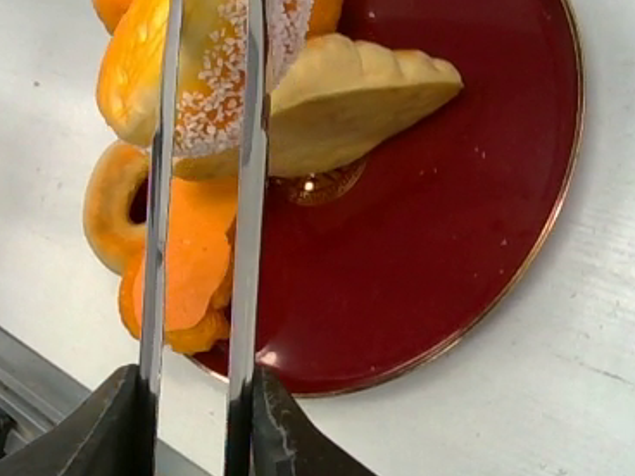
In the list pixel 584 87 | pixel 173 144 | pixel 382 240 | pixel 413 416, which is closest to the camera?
pixel 173 144

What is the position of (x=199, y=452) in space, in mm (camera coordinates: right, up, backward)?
(-78, -142, -432)

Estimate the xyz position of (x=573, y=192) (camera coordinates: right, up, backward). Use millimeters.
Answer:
(125, 21, -356)

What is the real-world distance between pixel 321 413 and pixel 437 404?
0.229ft

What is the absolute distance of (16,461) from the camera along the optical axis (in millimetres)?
85

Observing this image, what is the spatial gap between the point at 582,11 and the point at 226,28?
0.948 feet

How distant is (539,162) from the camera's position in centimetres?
36.3

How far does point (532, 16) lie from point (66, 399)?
1.367 ft

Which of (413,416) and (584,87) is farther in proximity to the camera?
(413,416)

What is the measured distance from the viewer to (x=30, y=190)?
0.564m

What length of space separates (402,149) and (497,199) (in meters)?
0.063

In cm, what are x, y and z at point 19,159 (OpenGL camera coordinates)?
(-26.3, 7.1, -57.9)

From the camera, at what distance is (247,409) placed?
0.418 feet

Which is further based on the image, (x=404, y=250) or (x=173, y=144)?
(x=404, y=250)

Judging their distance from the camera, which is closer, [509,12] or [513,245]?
[513,245]

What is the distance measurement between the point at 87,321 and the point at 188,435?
13.2 centimetres

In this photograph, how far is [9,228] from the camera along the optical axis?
571 mm

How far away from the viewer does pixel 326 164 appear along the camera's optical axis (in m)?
0.396

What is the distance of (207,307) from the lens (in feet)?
1.313

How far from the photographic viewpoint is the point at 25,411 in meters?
0.534

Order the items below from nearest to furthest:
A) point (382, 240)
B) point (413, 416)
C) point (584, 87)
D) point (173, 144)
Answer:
point (173, 144) → point (584, 87) → point (413, 416) → point (382, 240)

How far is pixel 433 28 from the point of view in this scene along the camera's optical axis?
40.5 cm
